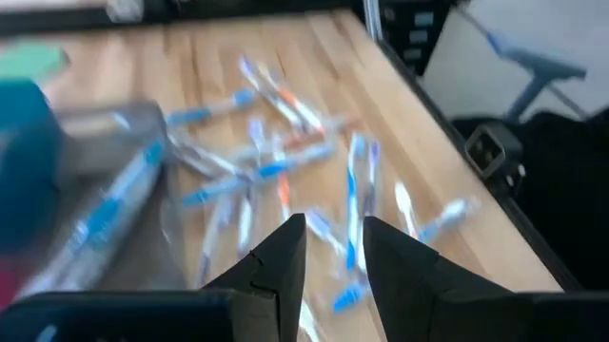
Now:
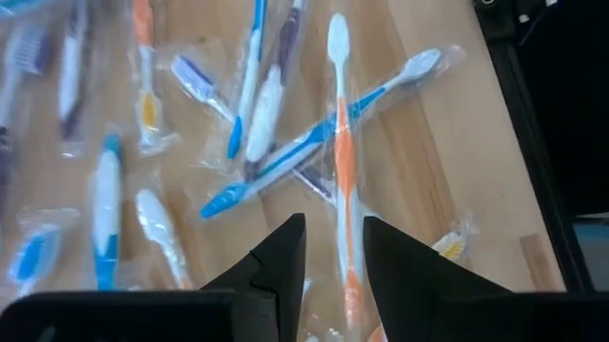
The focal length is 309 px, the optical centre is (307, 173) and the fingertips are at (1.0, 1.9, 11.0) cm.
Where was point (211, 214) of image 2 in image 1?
[341, 308]
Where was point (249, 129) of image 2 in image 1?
[358, 251]
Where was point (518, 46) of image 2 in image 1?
[515, 197]
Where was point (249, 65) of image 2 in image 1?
[352, 214]
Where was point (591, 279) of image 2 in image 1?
out of view
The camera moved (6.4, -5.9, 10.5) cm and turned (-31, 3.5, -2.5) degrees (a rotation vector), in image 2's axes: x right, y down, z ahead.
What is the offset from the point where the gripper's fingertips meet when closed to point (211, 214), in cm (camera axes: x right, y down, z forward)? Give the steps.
Match in image 1: (341, 308)
Lens distortion: small
Without the rotation = (341, 308) rotated by (31, -3.5, 2.5) degrees = (318, 134)
Disparity in x = 318 - 211 = 107 px
Pixels from centre = 318 - 307 = 11 px
Depth = (focal length * move right - pixels from centre * move ahead) / disparity = (309 * 6.4 - 11 * 10.5) / 107 = (1977.6 - 115.5) / 107 = 1862.1 / 107 = 17.4 cm
Right of the camera = (x - centre x) * depth / focal length = (211 - 307) * 17.4 / 309 = -5.4 cm
Down from the camera = (y - centre y) * depth / focal length = (214 - 173) * 17.4 / 309 = 2.3 cm
From the fingertips = (right, down, depth) - fingertips = (-5.4, 2.3, 17.4) - (1.0, 1.9, 11.0) = (-6.4, 0.4, 6.4) cm
Between the fingers? no
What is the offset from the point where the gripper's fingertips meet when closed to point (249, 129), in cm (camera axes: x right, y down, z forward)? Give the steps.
Match in image 1: (358, 251)
Lens distortion: small
Without the rotation = (358, 251) rotated by (31, -3.5, 2.5) degrees = (339, 81)
Disparity in x = 339 - 249 = 90 px
Pixels from centre = 339 - 307 = 32 px
Depth = (focal length * move right - pixels from centre * move ahead) / disparity = (309 * 6.4 - 32 * 10.5) / 90 = (1977.6 - 336) / 90 = 1641.6 / 90 = 18.2 cm
Right of the camera = (x - centre x) * depth / focal length = (249 - 307) * 18.2 / 309 = -3.4 cm
Down from the camera = (y - centre y) * depth / focal length = (129 - 173) * 18.2 / 309 = -2.6 cm
From the fingertips = (right, down, depth) - fingertips = (-3.4, -2.6, 18.2) - (1.0, 1.9, 11.0) = (-4.4, -4.5, 7.2) cm
Between the fingers? no
